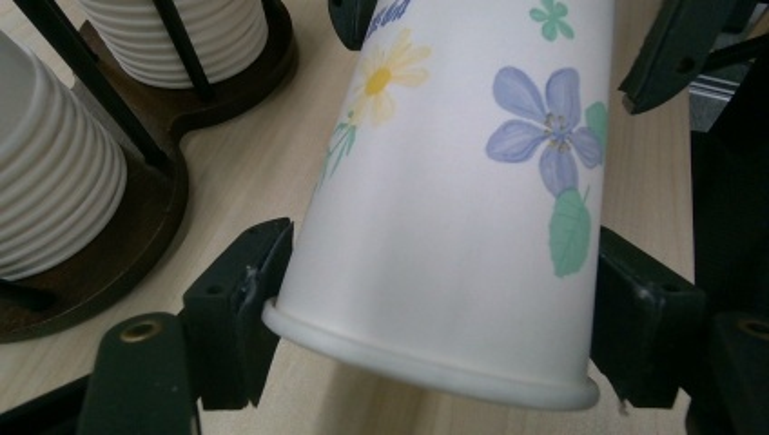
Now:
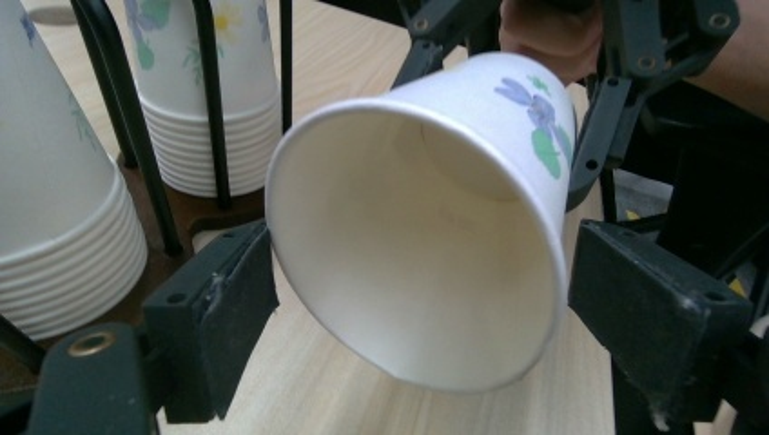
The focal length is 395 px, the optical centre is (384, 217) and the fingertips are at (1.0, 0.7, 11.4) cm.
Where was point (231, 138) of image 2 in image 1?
[186, 12]
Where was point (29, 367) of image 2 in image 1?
[26, 306]
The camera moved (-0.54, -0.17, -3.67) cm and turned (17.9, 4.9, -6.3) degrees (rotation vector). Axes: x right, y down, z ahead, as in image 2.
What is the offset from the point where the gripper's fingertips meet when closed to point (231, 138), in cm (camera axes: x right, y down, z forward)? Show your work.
In image 1: (186, 12)
Lens distortion: small
Without the rotation = (186, 12) rotated by (-17.9, -4.9, 6.3) degrees = (183, 125)
Shift in x = 183 - 231 = -48 px
Pixels from centre = 183 - 384 = -201 px
Depth = (focal length * move right - pixels from centre * move ahead) / shift = (395 * (-0.54) - (-201) * (-3.67)) / (-48) = (-213.3 - 737.67) / (-48) = -950.97 / (-48) = 19.8 cm
Right of the camera = (x - centre x) * depth / focal length = (231 - 384) * 19.8 / 395 = -7.7 cm
Down from the camera = (y - centre y) * depth / focal length = (138 - 217) * 19.8 / 395 = -4.0 cm
Offset = (right, down, depth) - fingertips = (-7.7, -4.0, 19.8) - (1.0, 0.7, 11.4) = (-8.7, -4.7, 8.4) cm
Between the fingers? no
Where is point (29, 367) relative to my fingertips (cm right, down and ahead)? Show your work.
In image 1: (26, 306)
Lens distortion: small
Without the rotation = (26, 306) rotated by (-17.9, -4.9, 6.3) degrees = (-109, 413)
Shift in x = -109 - 29 = -138 px
Pixels from centre = -109 - 384 = -493 px
Depth = (focal length * move right - pixels from centre * move ahead) / shift = (395 * (-0.54) - (-493) * (-3.67)) / (-138) = (-213.3 - 1809.31) / (-138) = -2022.61 / (-138) = 14.7 cm
Right of the camera = (x - centre x) * depth / focal length = (29 - 384) * 14.7 / 395 = -13.2 cm
Down from the camera = (y - centre y) * depth / focal length = (367 - 217) * 14.7 / 395 = 5.6 cm
Offset = (right, down, depth) - fingertips = (-13.2, 5.6, 14.7) - (1.0, 0.7, 11.4) = (-14.2, 4.9, 3.3) cm
Between the fingers? no
